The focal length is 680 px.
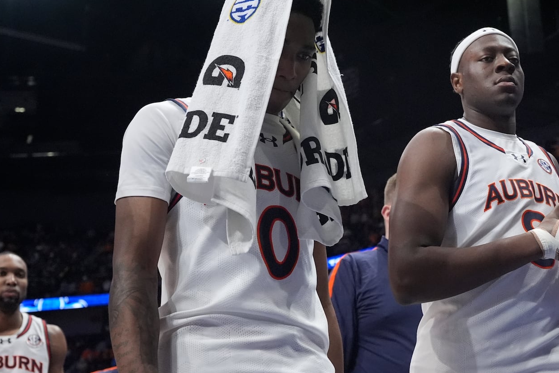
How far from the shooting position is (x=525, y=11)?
16.8 metres

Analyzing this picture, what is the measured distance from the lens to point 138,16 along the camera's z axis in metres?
19.1

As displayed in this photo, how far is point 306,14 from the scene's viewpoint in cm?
172

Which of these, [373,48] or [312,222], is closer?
[312,222]

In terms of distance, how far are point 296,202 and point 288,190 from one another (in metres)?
0.04

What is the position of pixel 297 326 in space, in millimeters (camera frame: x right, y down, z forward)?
(38, 308, 1494)

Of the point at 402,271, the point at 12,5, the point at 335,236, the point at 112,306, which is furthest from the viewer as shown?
the point at 12,5

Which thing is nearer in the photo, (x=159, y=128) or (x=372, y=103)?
(x=159, y=128)

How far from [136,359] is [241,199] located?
0.38 m

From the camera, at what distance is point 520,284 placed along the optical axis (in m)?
2.03

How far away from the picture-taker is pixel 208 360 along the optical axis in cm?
138

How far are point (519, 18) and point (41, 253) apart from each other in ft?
50.8

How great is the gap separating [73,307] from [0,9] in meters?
8.56

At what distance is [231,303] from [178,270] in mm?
163

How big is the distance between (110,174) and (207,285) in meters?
22.9

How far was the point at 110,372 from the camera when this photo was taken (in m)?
3.64

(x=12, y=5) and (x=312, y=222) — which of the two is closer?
(x=312, y=222)

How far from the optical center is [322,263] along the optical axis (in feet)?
6.25

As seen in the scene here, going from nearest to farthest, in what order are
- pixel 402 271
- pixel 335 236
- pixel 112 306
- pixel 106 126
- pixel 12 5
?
pixel 112 306 < pixel 335 236 < pixel 402 271 < pixel 12 5 < pixel 106 126

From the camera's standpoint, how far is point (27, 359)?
198 inches

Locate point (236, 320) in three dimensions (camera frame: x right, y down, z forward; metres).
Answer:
(-0.09, 0.28, 1.42)

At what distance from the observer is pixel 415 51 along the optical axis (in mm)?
18753

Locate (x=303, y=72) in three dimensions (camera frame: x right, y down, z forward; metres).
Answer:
(0.06, -0.28, 1.68)
